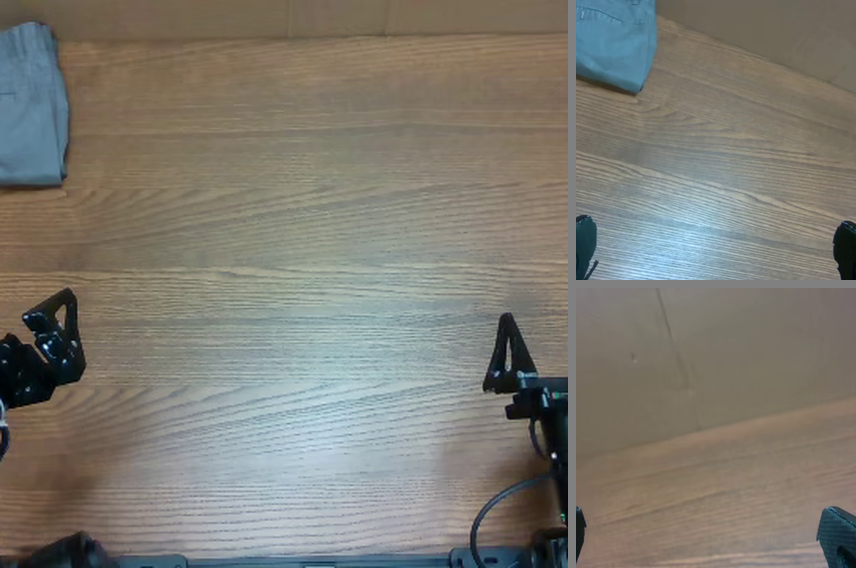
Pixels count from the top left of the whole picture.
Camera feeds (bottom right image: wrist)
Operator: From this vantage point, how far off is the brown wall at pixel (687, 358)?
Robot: 574 mm
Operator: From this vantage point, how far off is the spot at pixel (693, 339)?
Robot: 556 mm
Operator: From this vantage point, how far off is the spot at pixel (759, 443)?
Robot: 523 mm
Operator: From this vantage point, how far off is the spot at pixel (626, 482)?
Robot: 517 mm
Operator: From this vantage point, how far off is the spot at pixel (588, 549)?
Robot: 369 mm
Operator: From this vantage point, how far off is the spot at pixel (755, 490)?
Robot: 395 mm
